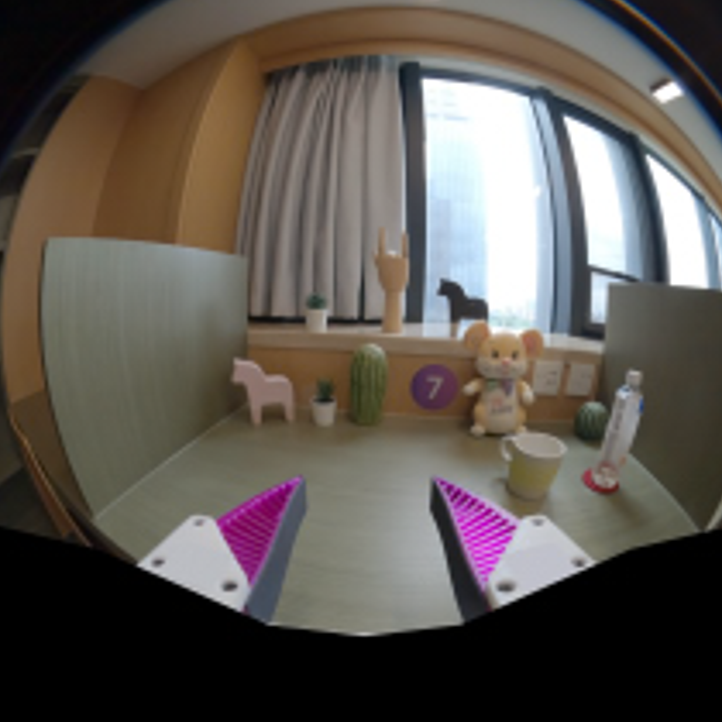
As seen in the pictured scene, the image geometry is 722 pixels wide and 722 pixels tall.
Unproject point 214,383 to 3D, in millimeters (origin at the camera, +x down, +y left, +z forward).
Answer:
(51, 342, 645)

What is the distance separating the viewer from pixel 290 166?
0.92 m

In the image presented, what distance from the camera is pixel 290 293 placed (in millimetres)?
996

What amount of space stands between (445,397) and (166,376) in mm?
628

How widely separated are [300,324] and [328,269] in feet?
0.68

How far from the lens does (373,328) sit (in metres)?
0.93

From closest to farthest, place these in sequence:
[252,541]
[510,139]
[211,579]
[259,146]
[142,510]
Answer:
[211,579] → [252,541] → [142,510] → [259,146] → [510,139]

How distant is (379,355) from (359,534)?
1.312 ft

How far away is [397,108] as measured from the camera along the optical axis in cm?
92.0

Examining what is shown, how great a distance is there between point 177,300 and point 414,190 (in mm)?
1020

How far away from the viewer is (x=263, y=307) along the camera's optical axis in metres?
1.00

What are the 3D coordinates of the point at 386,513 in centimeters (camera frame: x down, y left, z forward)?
(21.8, -3.6, 39.0)

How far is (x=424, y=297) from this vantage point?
1.18 meters

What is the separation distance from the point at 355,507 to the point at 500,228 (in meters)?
1.32

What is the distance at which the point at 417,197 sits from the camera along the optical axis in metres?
1.10

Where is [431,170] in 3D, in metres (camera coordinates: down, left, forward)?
(-0.891, -0.325, 1.170)

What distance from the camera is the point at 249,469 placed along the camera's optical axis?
48.6 centimetres

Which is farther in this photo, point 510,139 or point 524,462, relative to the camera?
point 510,139

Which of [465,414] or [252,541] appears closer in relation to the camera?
[252,541]

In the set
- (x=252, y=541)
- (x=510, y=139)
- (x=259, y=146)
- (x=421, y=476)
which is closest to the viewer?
(x=252, y=541)

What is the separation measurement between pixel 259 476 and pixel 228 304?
42.2 cm

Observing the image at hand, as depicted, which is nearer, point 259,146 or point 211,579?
point 211,579

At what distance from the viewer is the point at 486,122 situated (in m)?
1.06
